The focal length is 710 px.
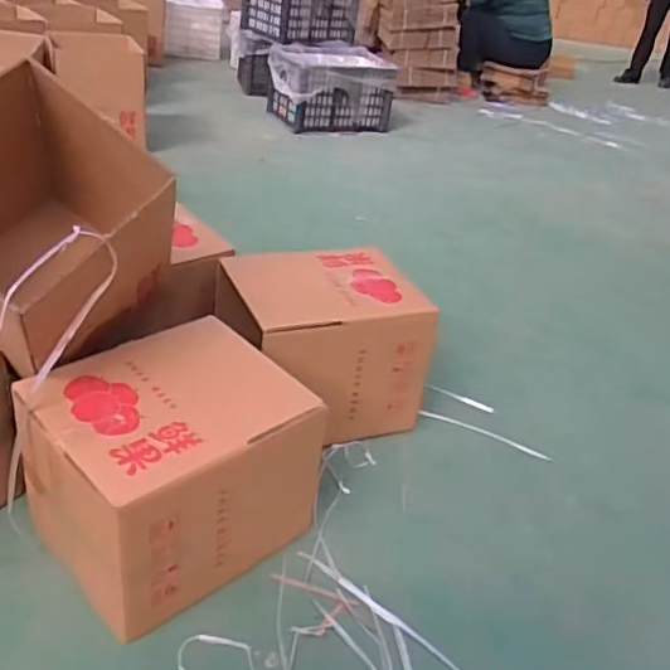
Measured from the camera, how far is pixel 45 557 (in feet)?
3.582

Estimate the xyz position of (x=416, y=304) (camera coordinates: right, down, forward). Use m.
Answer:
(0.154, -0.058, 1.345)

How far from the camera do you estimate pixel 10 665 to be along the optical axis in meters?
0.944

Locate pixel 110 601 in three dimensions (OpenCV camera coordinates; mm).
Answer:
(-310, 367, 979)

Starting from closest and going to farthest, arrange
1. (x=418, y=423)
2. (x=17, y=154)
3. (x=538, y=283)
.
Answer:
(x=17, y=154), (x=418, y=423), (x=538, y=283)

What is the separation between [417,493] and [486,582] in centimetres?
20.9

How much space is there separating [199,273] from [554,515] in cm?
83.6

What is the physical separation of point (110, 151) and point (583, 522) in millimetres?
1052

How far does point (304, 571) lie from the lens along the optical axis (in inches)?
45.45

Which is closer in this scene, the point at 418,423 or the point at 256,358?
the point at 256,358

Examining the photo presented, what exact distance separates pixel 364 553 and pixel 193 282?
62.1 cm

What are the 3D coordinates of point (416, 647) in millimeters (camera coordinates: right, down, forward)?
(122, 471, 1068)

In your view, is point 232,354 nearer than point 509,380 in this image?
Yes

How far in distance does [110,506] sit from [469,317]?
54.79 inches

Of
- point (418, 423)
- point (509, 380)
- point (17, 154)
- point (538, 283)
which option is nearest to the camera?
point (17, 154)

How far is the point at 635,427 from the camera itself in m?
1.702

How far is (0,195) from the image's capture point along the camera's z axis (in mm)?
1152

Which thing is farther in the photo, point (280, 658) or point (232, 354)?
point (232, 354)

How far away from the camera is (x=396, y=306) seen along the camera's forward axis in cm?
132.8

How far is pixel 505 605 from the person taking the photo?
3.929ft

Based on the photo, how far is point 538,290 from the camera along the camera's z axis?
7.024ft

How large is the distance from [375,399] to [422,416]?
17.5 centimetres

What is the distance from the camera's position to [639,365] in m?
1.819
